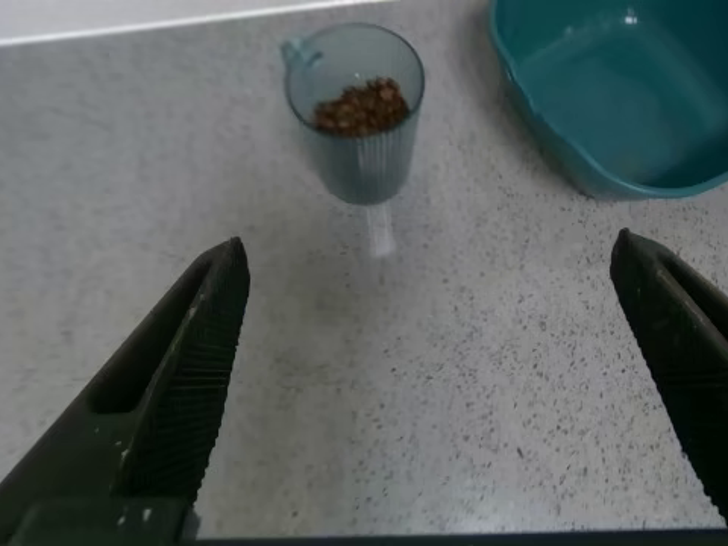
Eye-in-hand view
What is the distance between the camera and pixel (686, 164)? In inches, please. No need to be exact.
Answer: 14 in
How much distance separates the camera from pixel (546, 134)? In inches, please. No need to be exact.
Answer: 13 in
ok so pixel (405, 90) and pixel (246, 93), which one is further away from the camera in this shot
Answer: pixel (246, 93)
